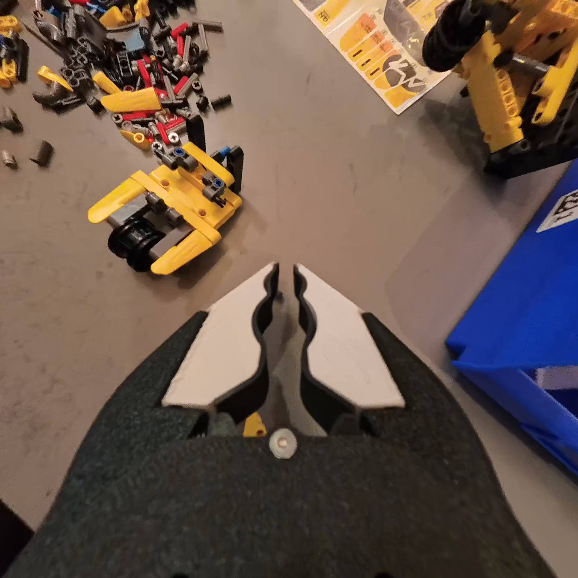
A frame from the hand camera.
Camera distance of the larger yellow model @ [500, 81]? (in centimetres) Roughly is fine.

16 cm

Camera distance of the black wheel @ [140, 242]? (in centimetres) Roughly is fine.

15 cm

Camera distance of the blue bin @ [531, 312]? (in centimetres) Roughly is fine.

14 cm

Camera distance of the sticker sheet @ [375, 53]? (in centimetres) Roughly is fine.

21 cm

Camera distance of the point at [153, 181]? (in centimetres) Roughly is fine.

16 cm

